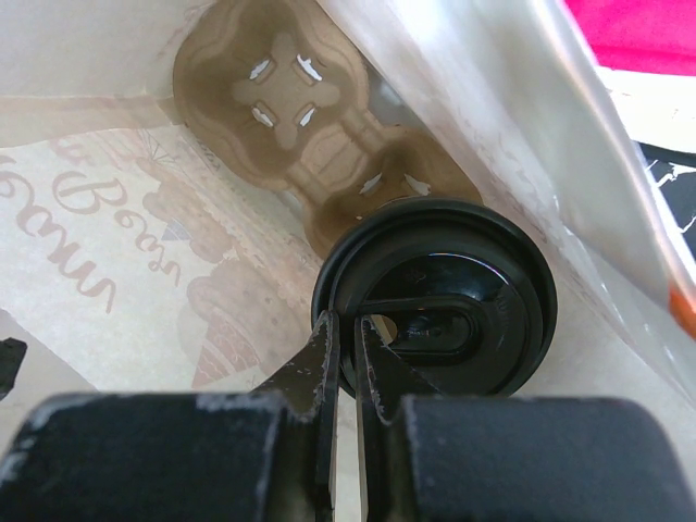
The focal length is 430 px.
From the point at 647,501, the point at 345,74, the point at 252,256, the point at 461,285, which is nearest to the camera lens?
the point at 647,501

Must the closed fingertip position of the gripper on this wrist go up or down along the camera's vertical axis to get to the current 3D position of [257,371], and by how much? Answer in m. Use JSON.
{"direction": "down", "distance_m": 0.023}

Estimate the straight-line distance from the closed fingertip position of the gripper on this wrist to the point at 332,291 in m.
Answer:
0.011

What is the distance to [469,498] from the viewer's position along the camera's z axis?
0.030 m

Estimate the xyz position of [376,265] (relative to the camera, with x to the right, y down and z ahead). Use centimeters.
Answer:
(0.8, 0.0, 13.7)

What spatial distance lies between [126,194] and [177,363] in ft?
0.258

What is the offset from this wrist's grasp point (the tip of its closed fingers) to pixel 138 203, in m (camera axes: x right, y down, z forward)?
(-0.088, -0.045, 0.030)

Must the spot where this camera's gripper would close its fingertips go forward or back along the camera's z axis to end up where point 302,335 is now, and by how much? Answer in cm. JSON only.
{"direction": "forward", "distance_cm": 6.3}

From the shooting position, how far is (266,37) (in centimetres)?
26.4

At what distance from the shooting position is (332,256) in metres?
0.148

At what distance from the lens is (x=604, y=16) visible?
22.2 cm

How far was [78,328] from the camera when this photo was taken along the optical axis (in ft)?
0.422

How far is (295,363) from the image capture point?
0.317ft

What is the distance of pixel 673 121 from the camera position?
0.857 feet

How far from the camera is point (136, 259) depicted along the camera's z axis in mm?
161

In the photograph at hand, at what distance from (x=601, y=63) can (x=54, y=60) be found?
27.1 centimetres

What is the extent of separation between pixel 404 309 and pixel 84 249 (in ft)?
0.368

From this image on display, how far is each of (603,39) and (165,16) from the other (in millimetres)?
229

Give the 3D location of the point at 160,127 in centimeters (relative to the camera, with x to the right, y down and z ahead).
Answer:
(-10.9, -7.8, 24.0)

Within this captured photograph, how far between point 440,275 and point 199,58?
203 mm

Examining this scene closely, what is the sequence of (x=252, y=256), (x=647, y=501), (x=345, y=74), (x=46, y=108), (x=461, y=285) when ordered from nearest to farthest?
(x=647, y=501) < (x=461, y=285) < (x=46, y=108) < (x=252, y=256) < (x=345, y=74)

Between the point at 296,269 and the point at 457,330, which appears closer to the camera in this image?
the point at 457,330

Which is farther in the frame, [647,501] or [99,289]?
[99,289]

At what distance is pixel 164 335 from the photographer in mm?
149

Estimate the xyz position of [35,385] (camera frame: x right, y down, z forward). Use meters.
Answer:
(-0.083, 0.031, 0.110)

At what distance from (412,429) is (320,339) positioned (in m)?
0.078

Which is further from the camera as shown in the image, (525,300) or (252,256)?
(252,256)
